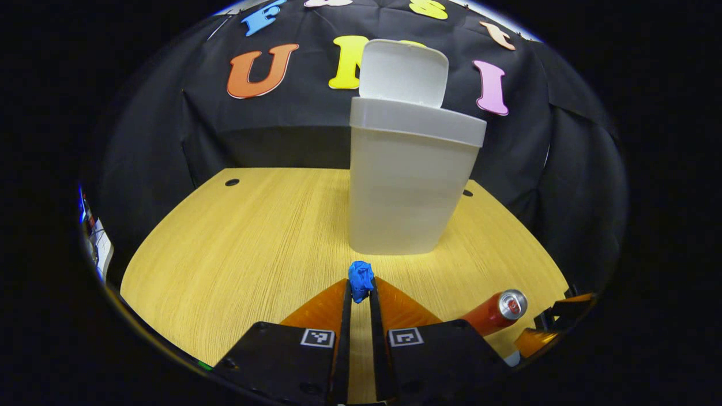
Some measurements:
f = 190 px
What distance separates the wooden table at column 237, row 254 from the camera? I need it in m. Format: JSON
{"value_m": 0.305}
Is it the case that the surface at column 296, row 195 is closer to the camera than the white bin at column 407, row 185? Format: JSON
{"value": false}
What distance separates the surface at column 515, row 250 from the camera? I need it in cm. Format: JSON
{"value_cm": 36.8}
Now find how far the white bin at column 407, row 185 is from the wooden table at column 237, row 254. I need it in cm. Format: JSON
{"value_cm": 35.7}
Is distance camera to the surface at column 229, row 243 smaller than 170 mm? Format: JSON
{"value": false}
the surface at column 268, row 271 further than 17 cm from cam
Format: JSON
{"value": true}
